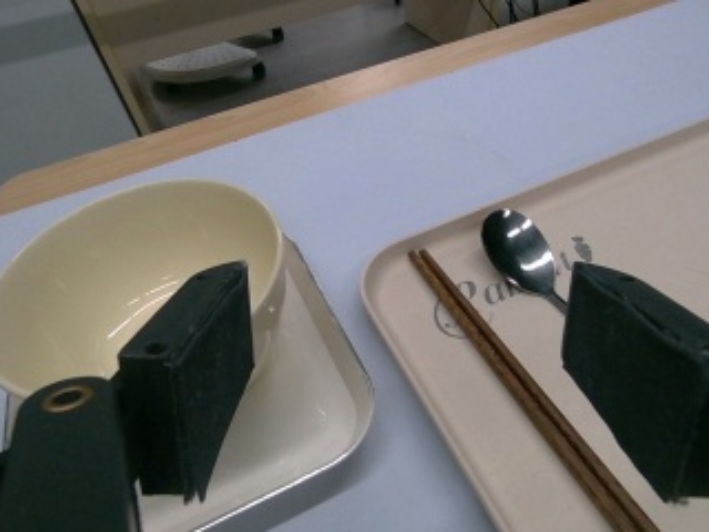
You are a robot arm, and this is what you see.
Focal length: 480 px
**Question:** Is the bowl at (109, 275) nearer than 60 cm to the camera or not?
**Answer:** Yep.

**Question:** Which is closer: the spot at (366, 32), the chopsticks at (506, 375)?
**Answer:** chopsticks at (506, 375)

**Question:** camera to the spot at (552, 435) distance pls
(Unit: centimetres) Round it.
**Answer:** 19

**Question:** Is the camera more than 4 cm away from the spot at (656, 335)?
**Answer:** Yep.

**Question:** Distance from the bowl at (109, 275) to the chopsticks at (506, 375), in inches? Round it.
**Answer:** 8

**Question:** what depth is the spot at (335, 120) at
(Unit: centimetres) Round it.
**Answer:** 39

